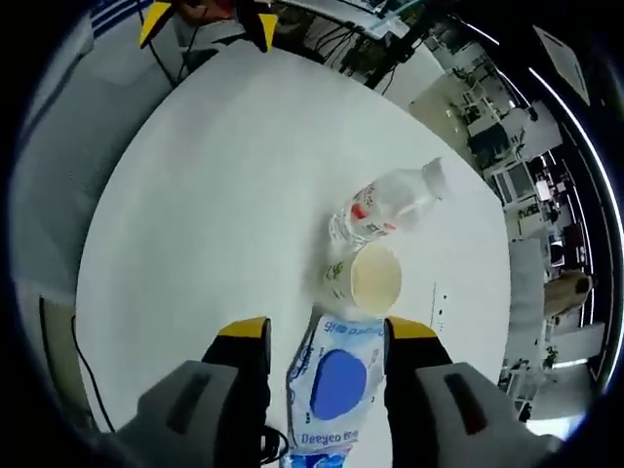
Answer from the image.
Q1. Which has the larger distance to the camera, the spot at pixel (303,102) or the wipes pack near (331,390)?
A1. The spot at pixel (303,102)

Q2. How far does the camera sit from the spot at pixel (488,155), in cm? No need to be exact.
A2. 246 centimeters

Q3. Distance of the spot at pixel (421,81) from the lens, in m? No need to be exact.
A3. 1.33 meters

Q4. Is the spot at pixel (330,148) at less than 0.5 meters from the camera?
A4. Yes

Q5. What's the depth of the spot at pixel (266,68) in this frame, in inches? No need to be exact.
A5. 13 inches

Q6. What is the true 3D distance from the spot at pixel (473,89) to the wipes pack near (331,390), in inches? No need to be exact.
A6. 199 inches

